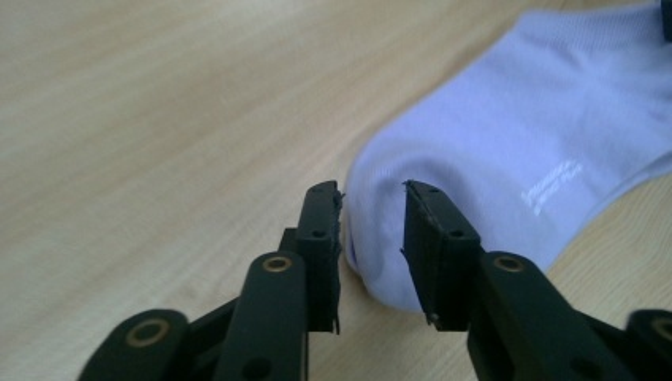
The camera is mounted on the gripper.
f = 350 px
### distance from the spot at [366, 75] to the sock at [506, 150]? A rough figure will do.
That's roughly 3 inches.

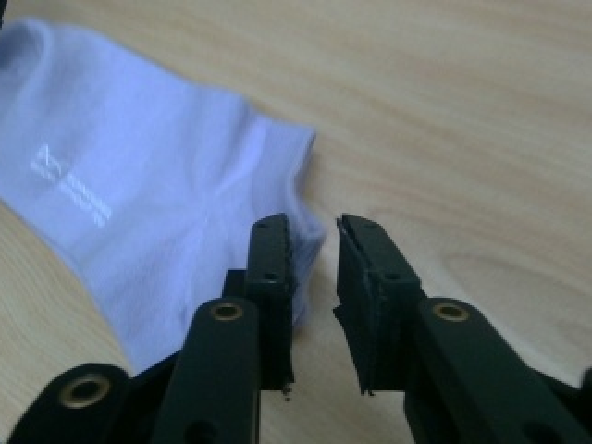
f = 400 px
### distance from the spot at [530, 335] to the sock at [126, 195]? A rough figure will do.
That's roughly 5 inches.

